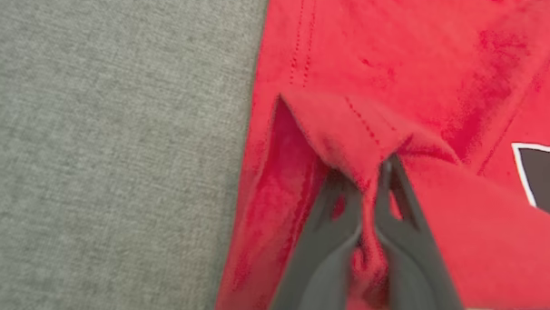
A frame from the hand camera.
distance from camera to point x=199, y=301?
13.1 cm
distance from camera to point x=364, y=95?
16.6 cm
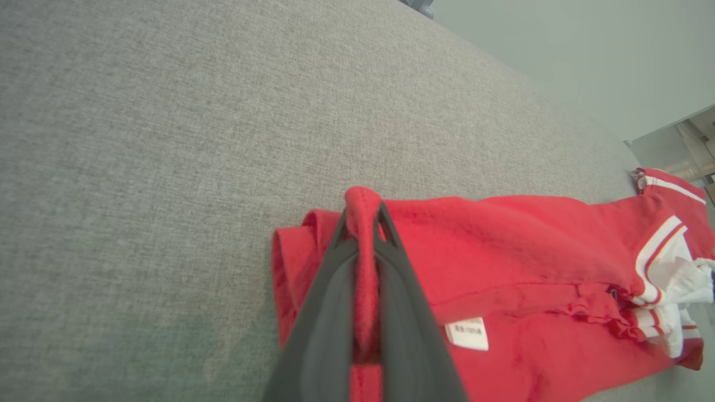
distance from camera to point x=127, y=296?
9.5 cm
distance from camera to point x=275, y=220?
12.8 cm
